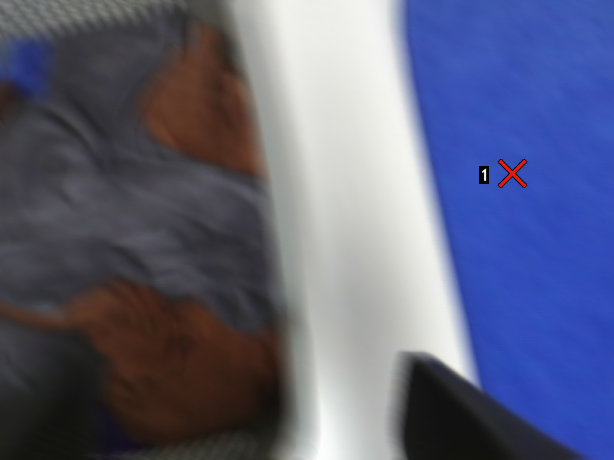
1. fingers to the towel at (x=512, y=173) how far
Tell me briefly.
Looks like 0.40 m.
